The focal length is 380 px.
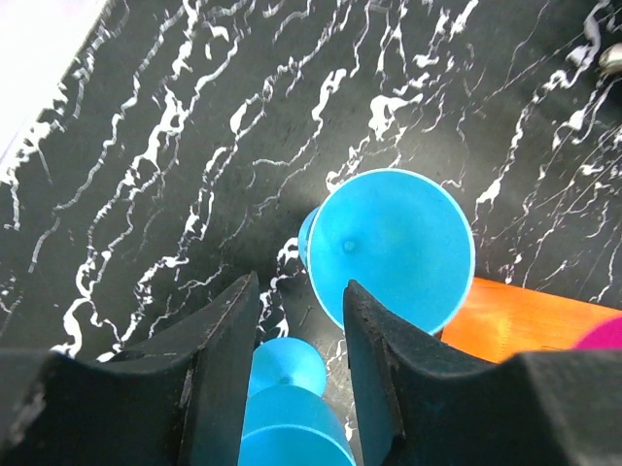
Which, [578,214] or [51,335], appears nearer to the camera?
[51,335]

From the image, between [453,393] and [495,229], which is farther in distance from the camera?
[495,229]

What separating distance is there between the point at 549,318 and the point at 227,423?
0.340 m

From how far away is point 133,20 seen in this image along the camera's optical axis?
1.077 ft

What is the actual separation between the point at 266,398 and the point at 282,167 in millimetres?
196

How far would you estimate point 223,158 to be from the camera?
0.335 meters

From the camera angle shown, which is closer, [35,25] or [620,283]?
[35,25]

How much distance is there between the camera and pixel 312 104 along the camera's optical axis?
339mm

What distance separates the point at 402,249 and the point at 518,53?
25.3 cm

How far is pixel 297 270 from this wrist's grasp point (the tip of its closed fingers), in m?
0.193

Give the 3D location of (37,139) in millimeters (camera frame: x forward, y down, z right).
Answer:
(326, -84, -232)

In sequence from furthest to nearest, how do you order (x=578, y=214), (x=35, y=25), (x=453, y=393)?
(x=578, y=214) > (x=35, y=25) > (x=453, y=393)

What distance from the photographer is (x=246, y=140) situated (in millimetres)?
336

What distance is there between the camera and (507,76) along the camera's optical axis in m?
0.350

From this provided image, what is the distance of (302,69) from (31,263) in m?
0.293

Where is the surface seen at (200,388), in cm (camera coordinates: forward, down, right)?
(6.9, 2.8, -1.9)

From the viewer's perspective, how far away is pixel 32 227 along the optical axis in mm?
327

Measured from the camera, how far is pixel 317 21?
1.109ft

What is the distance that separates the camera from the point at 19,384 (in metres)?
0.032

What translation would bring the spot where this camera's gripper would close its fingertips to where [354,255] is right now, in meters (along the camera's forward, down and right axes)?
(0.132, -0.004, 0.039)

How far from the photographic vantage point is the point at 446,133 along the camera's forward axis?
0.347 meters

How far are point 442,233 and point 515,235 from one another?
201 mm

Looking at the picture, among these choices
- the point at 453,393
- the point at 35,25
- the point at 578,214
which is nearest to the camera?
the point at 453,393

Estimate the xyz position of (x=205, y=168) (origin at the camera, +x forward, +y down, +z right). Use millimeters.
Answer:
(334, -59, -87)

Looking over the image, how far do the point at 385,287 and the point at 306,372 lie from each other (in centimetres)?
14.1

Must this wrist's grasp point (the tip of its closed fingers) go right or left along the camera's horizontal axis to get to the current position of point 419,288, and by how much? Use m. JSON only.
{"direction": "right", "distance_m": 0.066}

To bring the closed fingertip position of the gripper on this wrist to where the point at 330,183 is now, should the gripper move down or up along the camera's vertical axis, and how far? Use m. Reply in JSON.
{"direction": "up", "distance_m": 0.066}
